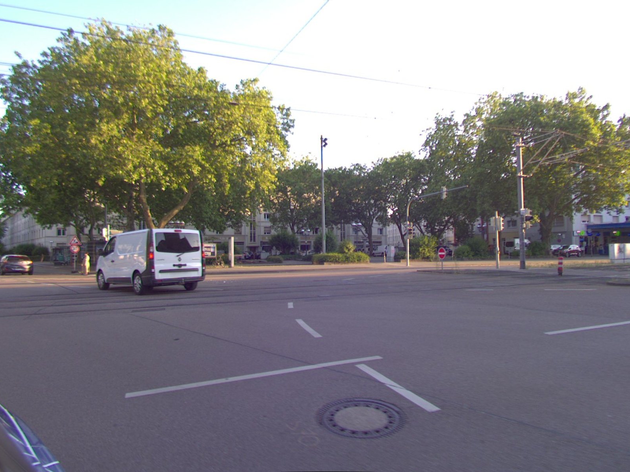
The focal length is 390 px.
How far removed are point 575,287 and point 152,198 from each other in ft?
119

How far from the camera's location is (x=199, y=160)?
2892cm

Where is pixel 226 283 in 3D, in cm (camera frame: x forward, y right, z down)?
(1716, -379, 197)

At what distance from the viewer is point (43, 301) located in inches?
440

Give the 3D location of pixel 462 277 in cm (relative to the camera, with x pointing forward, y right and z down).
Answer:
(1736, 662, 179)

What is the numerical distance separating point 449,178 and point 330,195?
24.5 metres

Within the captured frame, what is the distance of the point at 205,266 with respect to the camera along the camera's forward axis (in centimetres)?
1194

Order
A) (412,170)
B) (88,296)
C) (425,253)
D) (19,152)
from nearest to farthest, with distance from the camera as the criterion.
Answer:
(88,296) < (19,152) < (425,253) < (412,170)

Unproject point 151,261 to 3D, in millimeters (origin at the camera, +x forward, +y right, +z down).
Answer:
(11304, -4619, 692)

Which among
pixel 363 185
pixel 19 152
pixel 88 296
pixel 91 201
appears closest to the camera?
pixel 88 296

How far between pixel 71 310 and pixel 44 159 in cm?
2549

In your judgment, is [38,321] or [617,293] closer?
[38,321]

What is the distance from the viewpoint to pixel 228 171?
32744 millimetres

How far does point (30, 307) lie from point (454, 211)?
5254cm

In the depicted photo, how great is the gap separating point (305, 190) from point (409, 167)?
1828 centimetres

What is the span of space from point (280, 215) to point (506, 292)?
6553 cm

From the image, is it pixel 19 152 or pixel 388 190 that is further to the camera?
pixel 388 190

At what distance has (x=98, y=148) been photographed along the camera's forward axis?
1110 inches

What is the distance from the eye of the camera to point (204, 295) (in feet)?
38.5

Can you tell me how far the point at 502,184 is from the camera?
44471mm

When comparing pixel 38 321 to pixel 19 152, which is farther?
pixel 19 152

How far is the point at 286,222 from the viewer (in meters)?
62.2

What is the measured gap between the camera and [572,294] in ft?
33.7
